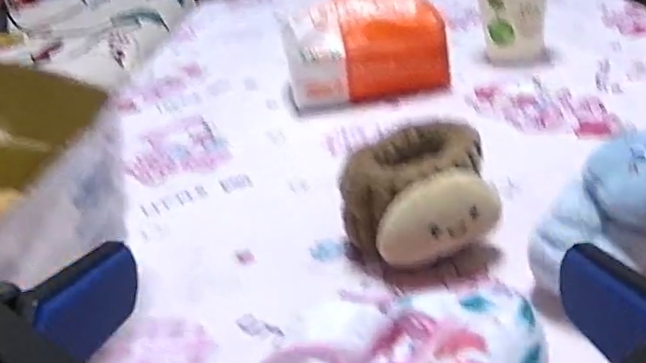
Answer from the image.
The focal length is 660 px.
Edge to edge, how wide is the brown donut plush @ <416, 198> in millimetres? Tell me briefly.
The brown donut plush @ <416, 198> is roughly 64 millimetres across.

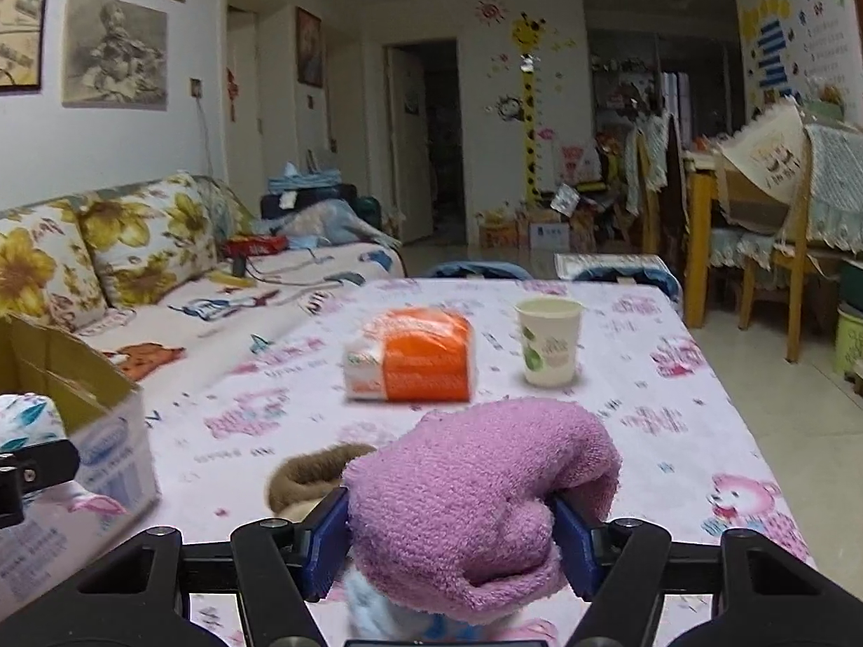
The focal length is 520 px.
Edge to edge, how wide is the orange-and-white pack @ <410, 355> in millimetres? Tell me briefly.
The orange-and-white pack @ <410, 355> is roughly 95 millimetres across.

